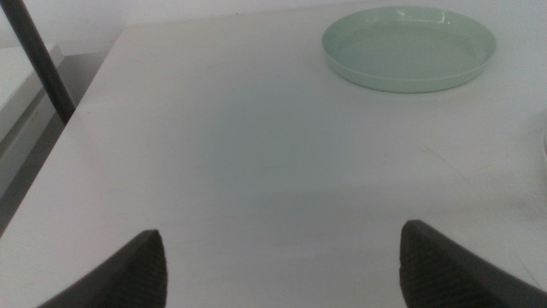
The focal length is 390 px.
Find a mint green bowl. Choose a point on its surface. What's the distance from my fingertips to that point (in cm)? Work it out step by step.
Where the fingertips would meet: at (289, 249), depth ≈ 11.9 cm
Mint green bowl: at (403, 50), depth ≈ 45.0 cm
Ahead = object depth − fingertip depth = 45.0 − 11.9 = 33.1 cm
Right of the fingertips ≈ 14.2 cm
Down from the fingertips ≈ -15.1 cm
Straight-line distance = √(ahead² + right² + down²) = √(33.1² + 14.2² + (-15.1)²) = 39.1 cm
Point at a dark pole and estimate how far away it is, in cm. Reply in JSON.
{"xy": [44, 72], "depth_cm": 39.2}
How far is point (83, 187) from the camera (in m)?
0.32
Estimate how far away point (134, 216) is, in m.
0.29
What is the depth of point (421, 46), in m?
0.45
